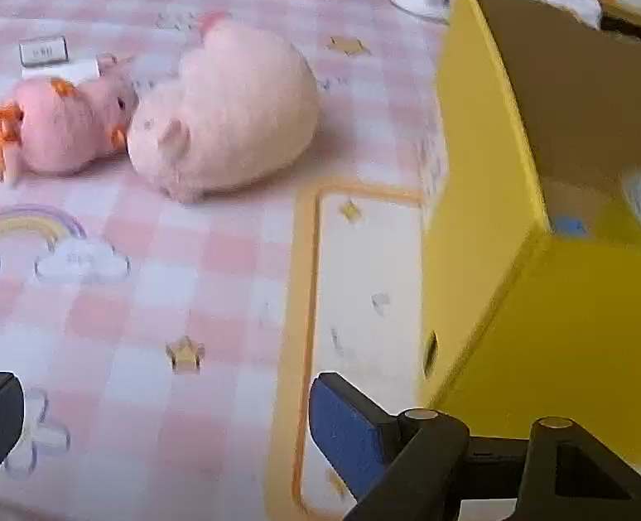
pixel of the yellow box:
(599,315)
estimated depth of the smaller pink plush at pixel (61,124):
0.297 m
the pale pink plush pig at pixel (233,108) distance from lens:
0.297 m
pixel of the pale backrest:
no pale backrest in this image
